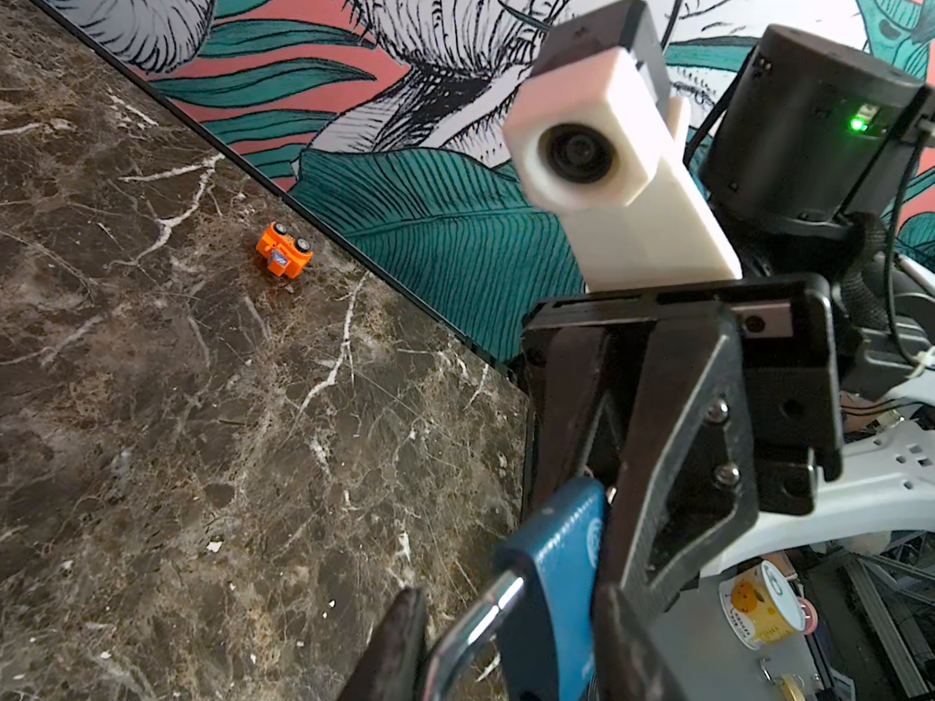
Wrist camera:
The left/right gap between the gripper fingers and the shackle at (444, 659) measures 9 mm left.
